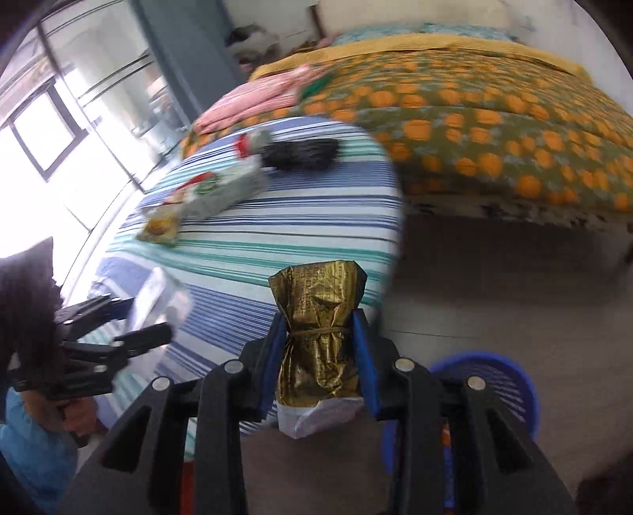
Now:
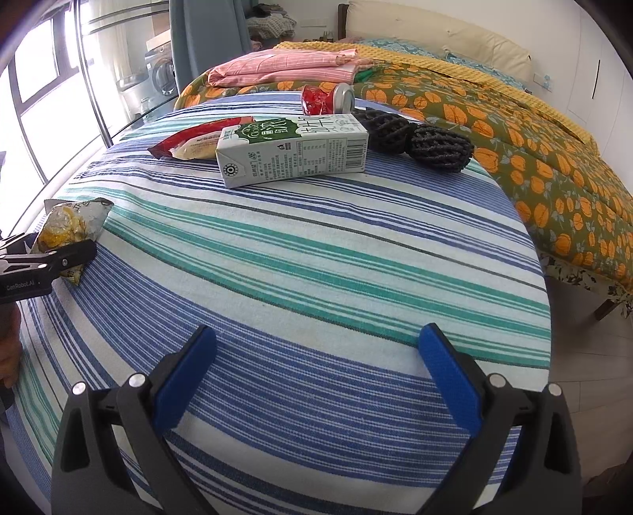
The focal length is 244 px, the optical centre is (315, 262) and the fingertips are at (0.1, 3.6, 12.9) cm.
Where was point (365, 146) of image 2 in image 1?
[262, 175]
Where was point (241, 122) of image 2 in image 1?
[202, 178]
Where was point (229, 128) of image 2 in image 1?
[193, 185]
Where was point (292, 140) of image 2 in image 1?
[221, 188]
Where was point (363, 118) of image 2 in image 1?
[263, 154]
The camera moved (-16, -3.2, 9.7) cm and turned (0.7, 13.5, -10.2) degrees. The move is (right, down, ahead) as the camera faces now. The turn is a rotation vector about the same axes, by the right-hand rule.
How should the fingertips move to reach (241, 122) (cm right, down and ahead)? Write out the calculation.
Match in image 1: (202, 178)
Lens distortion: too large to triangulate
Estimated depth ~ 22.1 cm
Right of the camera ~ -8.0 cm
Down from the camera ~ -15.0 cm
From the fingertips = (right, down, depth) - fingertips = (-8.0, -15.0, 22.1) - (0.1, 3.6, 12.9) = (-8.1, -18.6, 9.2) cm
Between the fingers? no
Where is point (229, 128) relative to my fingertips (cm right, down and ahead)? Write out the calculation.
Match in image 1: (193, 185)
Lens distortion: too large to triangulate
Estimated depth ~ 17.7 cm
Right of the camera ~ -7.4 cm
Down from the camera ~ -11.6 cm
From the fingertips = (right, down, depth) - fingertips = (-7.4, -11.6, 17.7) - (0.1, 3.6, 12.9) = (-7.5, -15.2, 4.8) cm
Between the fingers? no
